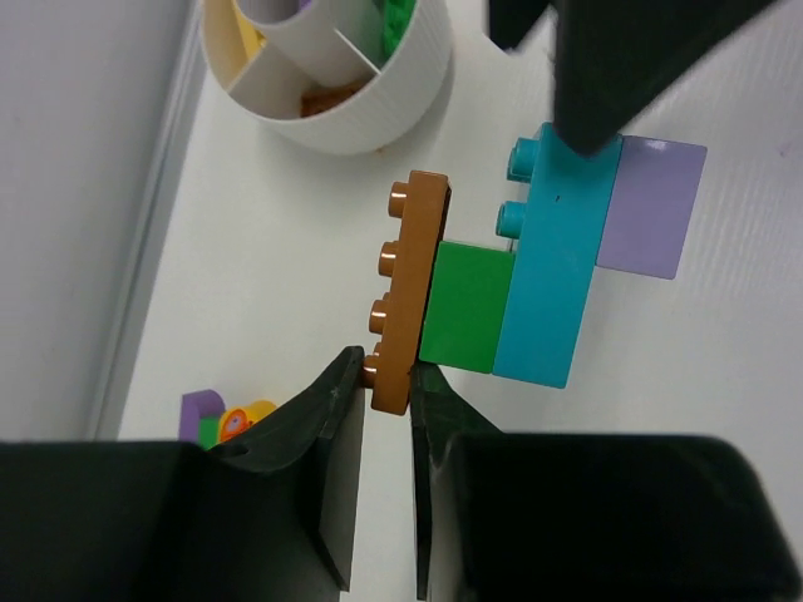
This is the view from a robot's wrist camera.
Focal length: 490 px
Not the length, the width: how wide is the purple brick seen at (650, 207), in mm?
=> 19
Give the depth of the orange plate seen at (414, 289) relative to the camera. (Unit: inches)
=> 4.8
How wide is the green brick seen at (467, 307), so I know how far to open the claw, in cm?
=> 1.9
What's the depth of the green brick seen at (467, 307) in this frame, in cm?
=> 12.2
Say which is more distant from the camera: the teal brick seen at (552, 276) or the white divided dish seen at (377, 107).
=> white divided dish
